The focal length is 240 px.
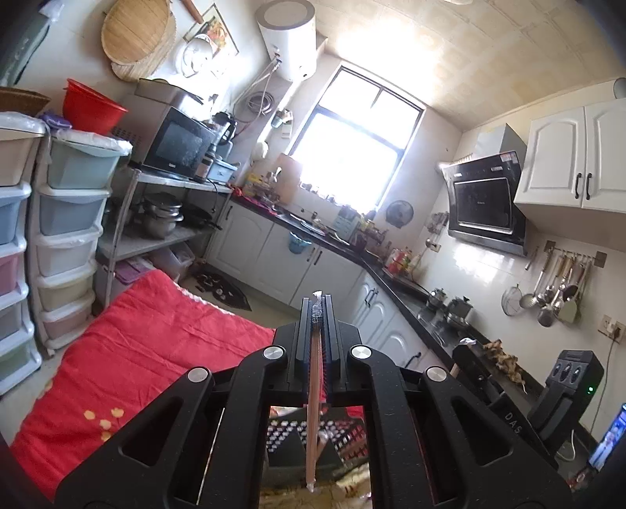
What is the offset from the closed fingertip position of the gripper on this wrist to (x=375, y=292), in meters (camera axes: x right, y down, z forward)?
(0.417, 0.249, 1.415)

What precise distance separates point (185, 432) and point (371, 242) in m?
2.445

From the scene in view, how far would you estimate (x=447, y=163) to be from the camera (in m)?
2.370

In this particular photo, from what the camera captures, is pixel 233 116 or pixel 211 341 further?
pixel 233 116

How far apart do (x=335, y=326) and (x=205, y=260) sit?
2058 millimetres

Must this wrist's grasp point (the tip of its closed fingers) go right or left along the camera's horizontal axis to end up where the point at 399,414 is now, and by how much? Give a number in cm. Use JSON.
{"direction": "right", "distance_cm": 2.3}

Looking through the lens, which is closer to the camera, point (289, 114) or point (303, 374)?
point (303, 374)

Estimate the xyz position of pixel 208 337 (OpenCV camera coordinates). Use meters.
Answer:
(-0.239, 0.201, 0.493)

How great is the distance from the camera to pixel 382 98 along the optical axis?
2.387 meters

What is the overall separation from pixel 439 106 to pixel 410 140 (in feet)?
2.012

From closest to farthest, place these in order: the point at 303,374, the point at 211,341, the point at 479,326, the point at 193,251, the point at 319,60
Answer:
1. the point at 303,374
2. the point at 211,341
3. the point at 479,326
4. the point at 193,251
5. the point at 319,60

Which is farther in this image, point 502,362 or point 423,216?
point 423,216

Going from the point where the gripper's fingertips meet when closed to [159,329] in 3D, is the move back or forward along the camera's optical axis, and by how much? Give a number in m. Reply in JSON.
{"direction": "forward", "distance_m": 0.282}

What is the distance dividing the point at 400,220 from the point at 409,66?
5.519 feet

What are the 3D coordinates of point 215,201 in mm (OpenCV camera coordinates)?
(-804, -396, 1864)

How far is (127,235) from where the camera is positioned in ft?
3.112

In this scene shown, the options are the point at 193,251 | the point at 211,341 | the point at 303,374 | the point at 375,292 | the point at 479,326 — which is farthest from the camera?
the point at 193,251

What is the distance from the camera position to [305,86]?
224.9 cm

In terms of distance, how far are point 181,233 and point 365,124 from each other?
221.1cm

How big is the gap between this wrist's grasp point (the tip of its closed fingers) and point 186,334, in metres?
0.451

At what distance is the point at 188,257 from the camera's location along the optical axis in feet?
4.966

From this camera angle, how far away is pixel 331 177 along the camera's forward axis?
2509mm

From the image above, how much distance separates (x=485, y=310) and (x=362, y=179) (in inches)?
72.41

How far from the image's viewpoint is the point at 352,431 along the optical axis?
301mm

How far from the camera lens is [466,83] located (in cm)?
151.8

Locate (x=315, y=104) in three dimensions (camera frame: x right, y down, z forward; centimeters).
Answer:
(3.9, -159.4, 231.2)

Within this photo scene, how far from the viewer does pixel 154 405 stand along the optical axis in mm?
48
